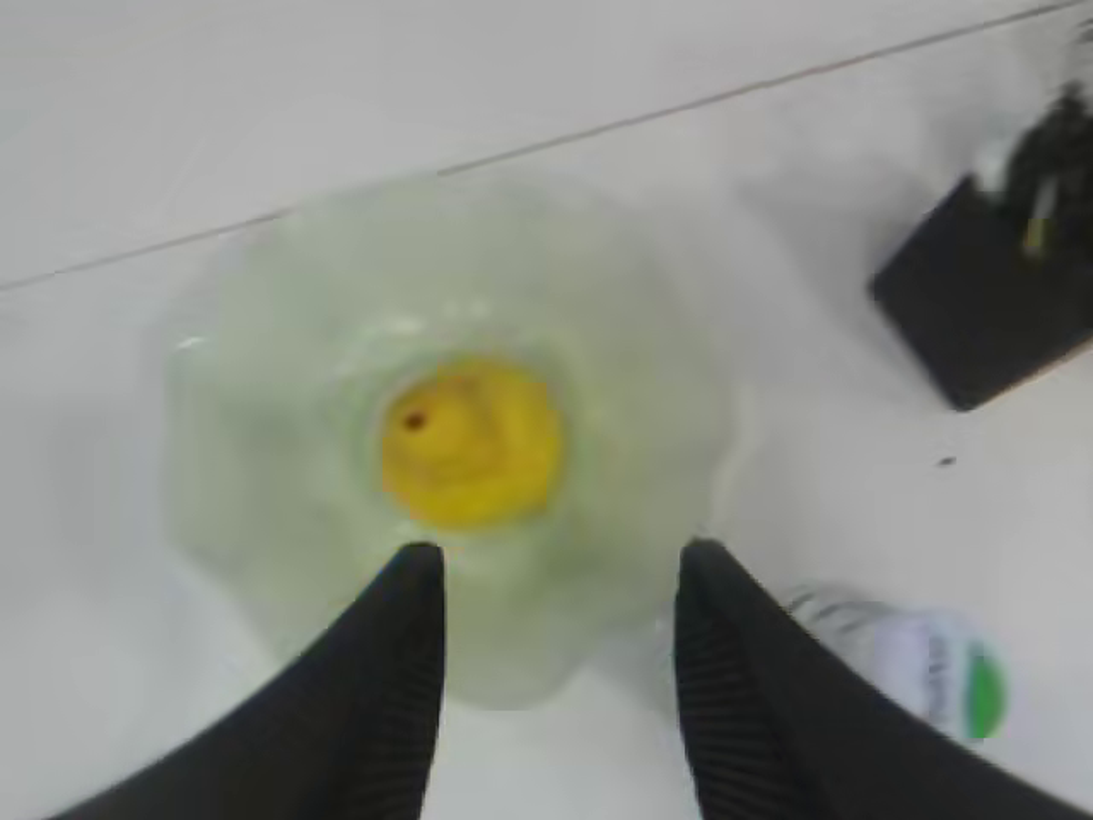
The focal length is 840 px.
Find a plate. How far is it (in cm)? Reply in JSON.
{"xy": [258, 342], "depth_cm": 33.9}
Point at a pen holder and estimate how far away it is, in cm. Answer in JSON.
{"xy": [991, 308], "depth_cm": 33.4}
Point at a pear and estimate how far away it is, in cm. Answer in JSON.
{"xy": [470, 445], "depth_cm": 29.1}
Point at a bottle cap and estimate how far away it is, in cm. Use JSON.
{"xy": [931, 675], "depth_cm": 18.8}
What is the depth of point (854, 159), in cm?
42.5
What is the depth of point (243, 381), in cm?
33.6
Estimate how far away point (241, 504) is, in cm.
32.6
